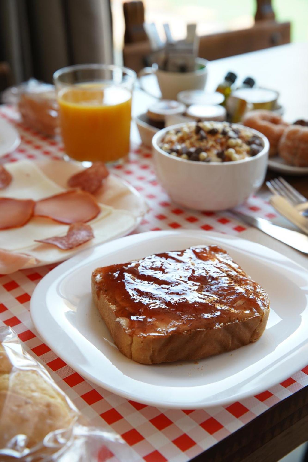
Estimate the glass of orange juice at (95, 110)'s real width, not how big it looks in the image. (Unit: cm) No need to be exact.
I'd say 8 cm.

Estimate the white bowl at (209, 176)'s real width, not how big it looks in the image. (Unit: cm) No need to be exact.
I'd say 10 cm.

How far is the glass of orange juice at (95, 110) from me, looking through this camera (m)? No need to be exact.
0.79 m from the camera.

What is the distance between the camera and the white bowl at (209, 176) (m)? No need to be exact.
The camera is 0.69 m from the white bowl at (209, 176).

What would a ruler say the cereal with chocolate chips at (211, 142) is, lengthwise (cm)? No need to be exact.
around 10 cm

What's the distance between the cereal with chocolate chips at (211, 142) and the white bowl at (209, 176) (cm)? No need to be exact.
About 5 cm, straight-line.

